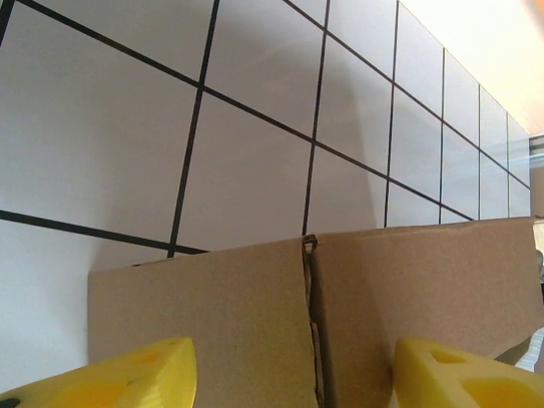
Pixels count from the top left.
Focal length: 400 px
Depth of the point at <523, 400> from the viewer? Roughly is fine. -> 0.07 m.
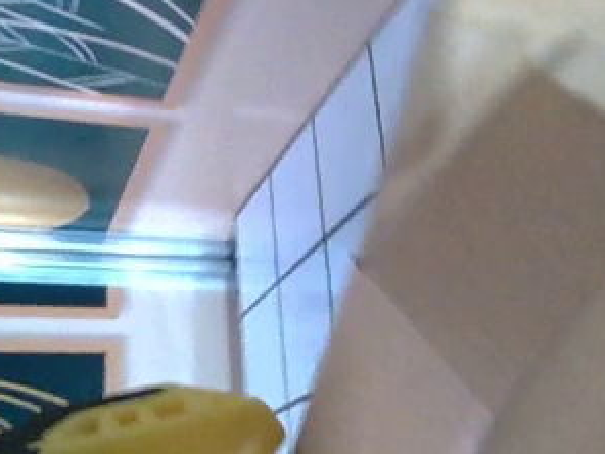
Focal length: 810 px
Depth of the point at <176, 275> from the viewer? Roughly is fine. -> 0.84 m.
